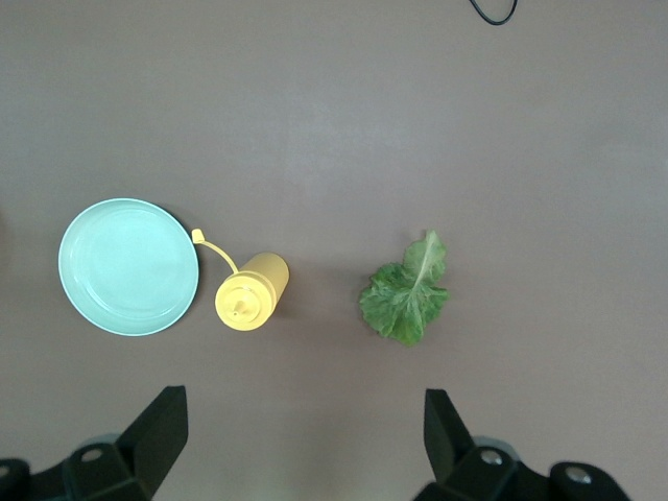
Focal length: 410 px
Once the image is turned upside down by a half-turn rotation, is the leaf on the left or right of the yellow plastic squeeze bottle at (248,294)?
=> left
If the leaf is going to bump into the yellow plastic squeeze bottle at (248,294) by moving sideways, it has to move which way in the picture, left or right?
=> left
